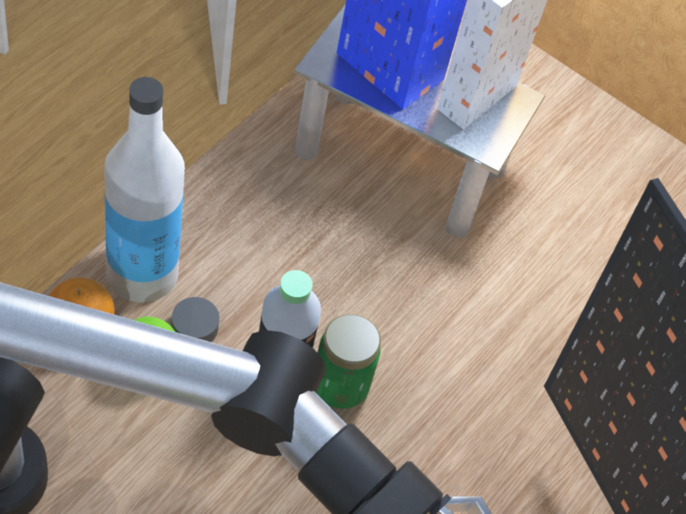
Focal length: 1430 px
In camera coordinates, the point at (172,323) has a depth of one hundred forty-seven centimetres.
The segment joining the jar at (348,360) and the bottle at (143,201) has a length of twenty-five centimetres.
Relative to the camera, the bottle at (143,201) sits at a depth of one hundred thirty-five centimetres.
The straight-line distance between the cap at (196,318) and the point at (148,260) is eight centimetres.
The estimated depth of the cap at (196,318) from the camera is one hundred forty-seven centimetres.
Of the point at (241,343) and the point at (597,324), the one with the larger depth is the point at (241,343).
